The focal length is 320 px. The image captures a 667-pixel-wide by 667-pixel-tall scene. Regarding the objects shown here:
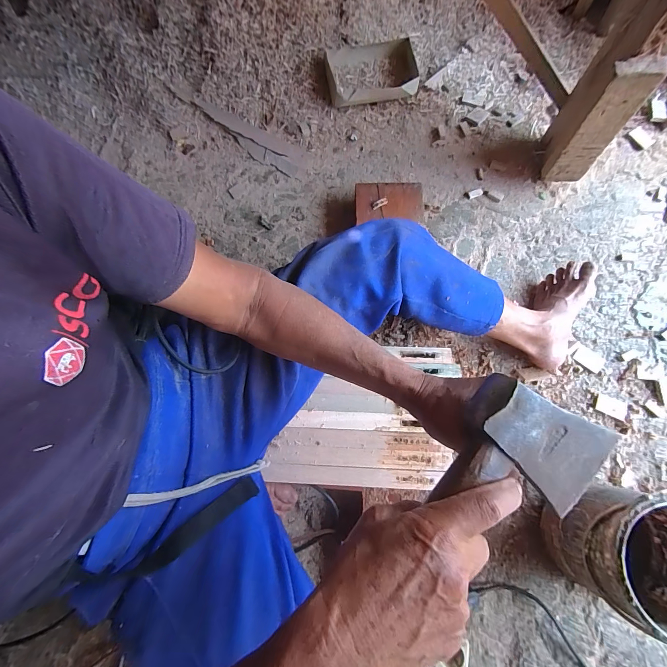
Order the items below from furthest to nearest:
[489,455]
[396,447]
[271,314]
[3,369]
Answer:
1. [396,447]
2. [271,314]
3. [489,455]
4. [3,369]

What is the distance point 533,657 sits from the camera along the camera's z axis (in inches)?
21.24

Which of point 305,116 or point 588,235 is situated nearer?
point 588,235

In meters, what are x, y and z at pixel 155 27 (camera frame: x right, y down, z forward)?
(-0.452, -0.775, 0.802)

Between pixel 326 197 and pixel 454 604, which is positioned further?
pixel 326 197

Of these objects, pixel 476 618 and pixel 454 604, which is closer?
pixel 454 604

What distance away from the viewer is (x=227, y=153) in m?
0.83

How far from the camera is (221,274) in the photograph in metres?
0.31

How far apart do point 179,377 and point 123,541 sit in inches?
6.64

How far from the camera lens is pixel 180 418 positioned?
34.9 cm

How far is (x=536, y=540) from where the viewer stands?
58.7 centimetres

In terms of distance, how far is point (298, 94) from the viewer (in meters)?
0.82

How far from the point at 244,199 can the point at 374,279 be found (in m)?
0.51

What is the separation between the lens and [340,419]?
1.740 feet

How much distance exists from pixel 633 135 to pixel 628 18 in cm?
37.5

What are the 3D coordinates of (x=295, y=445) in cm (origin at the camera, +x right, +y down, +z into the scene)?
(-6.3, 18.4, 52.1)

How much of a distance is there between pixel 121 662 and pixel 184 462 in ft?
1.79

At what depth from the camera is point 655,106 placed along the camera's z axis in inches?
30.78

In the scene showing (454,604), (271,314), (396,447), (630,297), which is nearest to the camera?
(454,604)

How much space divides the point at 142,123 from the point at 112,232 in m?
0.86

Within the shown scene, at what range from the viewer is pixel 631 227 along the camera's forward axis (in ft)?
2.42

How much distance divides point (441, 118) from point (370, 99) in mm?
187

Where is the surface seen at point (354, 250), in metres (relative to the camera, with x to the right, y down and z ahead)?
(0.030, -0.117, 0.447)
